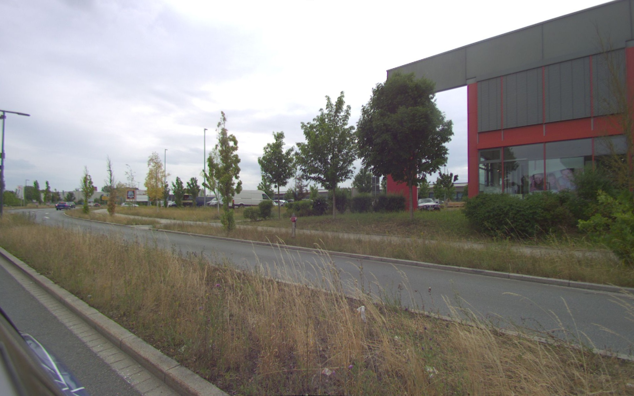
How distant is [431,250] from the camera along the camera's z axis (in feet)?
30.1

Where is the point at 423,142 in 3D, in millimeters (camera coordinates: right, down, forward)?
(5413, -2567, 15964)

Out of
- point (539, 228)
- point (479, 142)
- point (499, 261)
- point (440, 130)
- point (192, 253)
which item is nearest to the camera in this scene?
point (499, 261)

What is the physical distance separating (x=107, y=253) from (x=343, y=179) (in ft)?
51.6

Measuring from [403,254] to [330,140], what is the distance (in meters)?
11.7

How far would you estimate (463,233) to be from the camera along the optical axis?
48.8ft

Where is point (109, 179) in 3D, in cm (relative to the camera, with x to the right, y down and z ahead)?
(-1764, -146, 2874)

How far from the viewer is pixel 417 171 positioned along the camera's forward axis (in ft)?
56.2

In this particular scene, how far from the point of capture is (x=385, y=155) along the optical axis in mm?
16835

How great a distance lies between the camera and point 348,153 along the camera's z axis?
2000 centimetres

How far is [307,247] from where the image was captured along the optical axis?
1173 cm

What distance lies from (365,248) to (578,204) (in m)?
9.51

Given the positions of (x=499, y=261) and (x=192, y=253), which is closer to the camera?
(x=499, y=261)

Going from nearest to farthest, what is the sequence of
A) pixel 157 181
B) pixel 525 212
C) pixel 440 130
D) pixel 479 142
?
pixel 525 212 < pixel 440 130 < pixel 479 142 < pixel 157 181

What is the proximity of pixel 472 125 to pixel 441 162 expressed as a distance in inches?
356

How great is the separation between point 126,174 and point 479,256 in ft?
169

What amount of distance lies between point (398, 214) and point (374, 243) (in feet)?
38.6

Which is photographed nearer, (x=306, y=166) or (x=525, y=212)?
(x=525, y=212)

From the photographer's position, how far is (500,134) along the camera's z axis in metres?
21.2

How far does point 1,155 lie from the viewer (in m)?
20.8

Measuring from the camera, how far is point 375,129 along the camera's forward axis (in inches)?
621

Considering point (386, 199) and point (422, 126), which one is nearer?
point (422, 126)

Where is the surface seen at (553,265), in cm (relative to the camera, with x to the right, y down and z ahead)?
(532, 147, 725)
